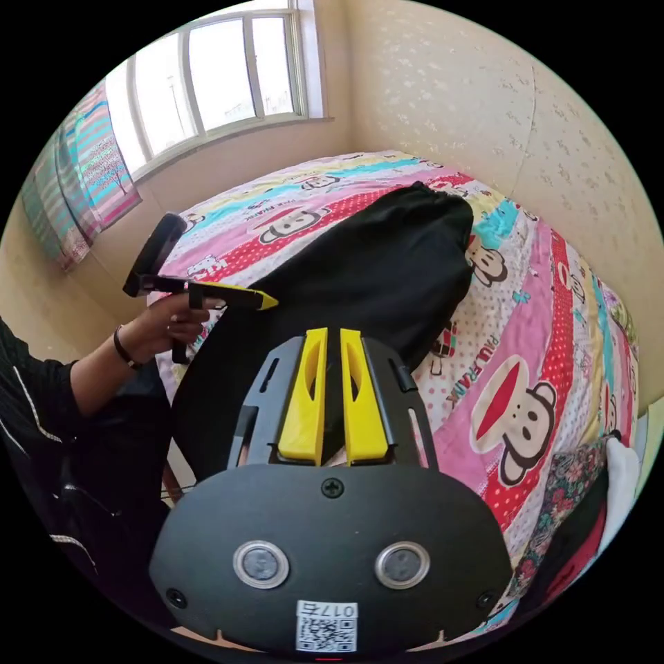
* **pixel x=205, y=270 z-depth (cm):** 34.9
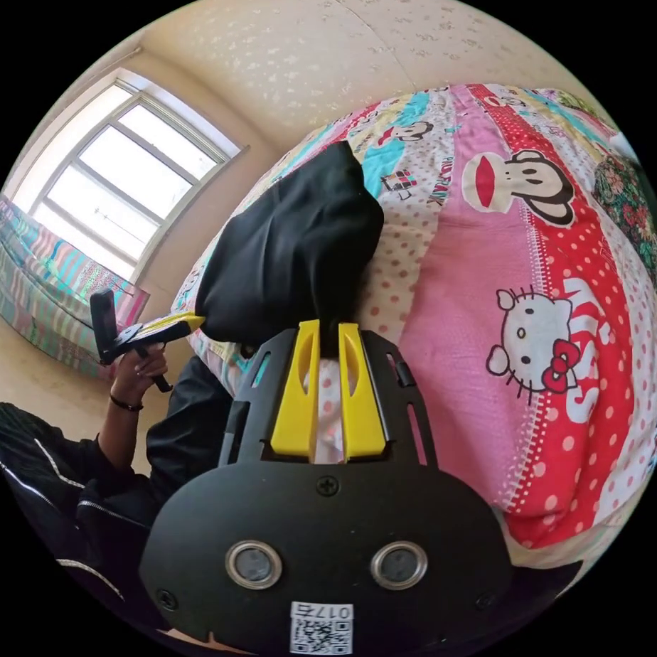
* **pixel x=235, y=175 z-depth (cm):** 113.1
